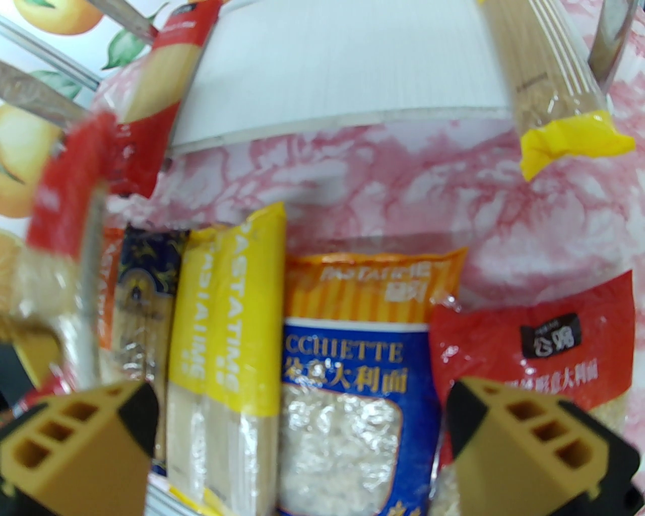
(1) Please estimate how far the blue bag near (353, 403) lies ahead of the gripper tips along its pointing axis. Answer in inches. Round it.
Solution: 3 in in the pointing direction.
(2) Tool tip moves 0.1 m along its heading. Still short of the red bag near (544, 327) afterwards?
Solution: no
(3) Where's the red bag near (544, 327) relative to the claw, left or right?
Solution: It's right for the red bag near (544, 327).
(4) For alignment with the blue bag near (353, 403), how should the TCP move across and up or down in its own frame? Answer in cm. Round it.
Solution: Move the gripper 3 cm to the right and 10 cm down.
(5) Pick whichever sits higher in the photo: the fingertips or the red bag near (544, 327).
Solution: The red bag near (544, 327) is higher in the photo.
